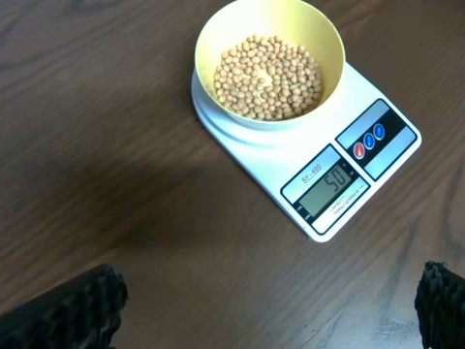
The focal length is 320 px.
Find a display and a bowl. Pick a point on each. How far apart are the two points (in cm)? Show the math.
Display: at (334, 180), depth: about 28.7 cm
Bowl: at (289, 18), depth: about 28.8 cm
Difference in the image plane: about 15.4 cm
Depth difference = 28.8 - 28.7 = 0.1 cm
Straight-line distance = sqrt(difference in the image plane^2 + depth difference^2) = sqrt(15.4^2 + 0.1^2) = 15.4 cm
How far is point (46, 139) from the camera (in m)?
0.305
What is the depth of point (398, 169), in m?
0.312
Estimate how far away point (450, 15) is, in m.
0.376
